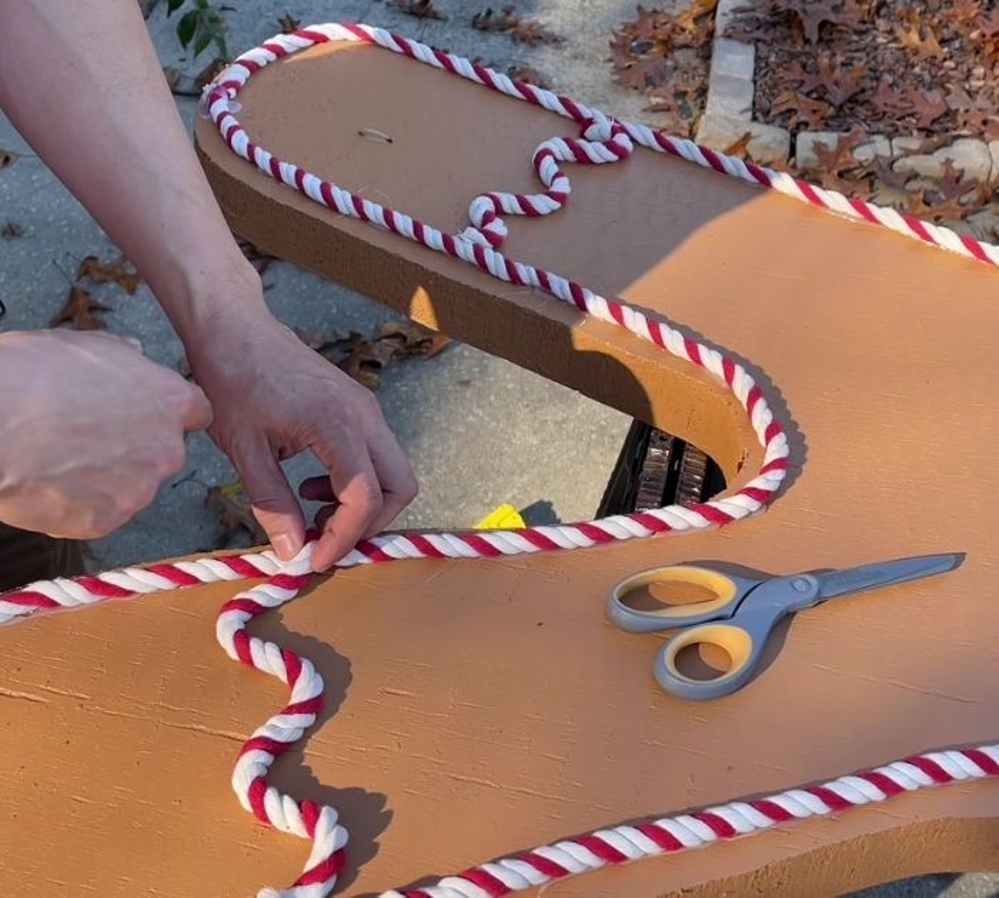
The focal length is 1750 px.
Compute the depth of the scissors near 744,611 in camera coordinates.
The depth of the scissors near 744,611 is 0.981 meters.
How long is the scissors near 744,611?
At full length, the scissors near 744,611 measures close to 0.195 meters.
